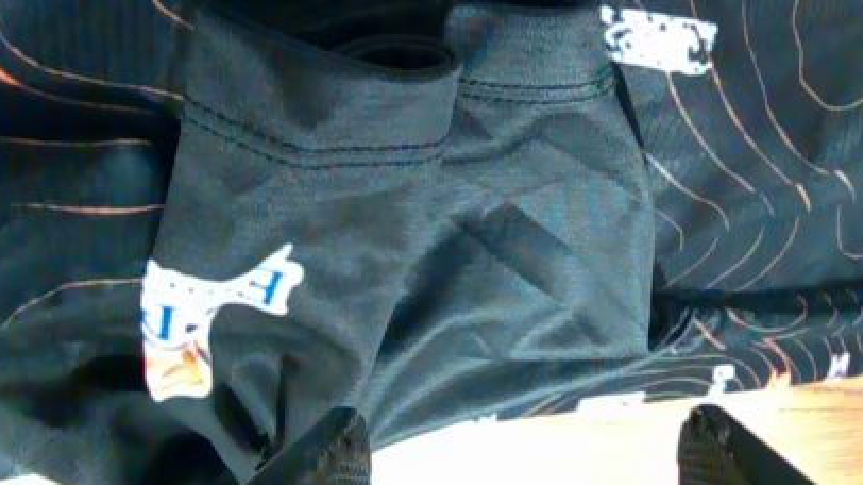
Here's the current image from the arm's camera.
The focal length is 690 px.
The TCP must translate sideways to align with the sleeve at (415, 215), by 2cm left.
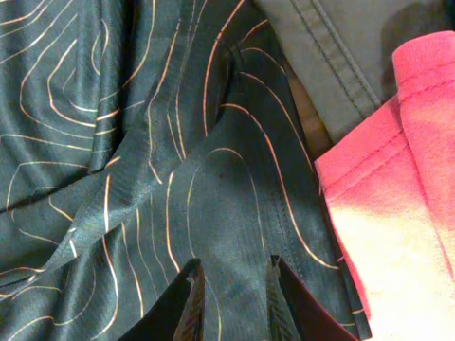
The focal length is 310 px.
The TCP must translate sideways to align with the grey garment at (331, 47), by 4cm right.
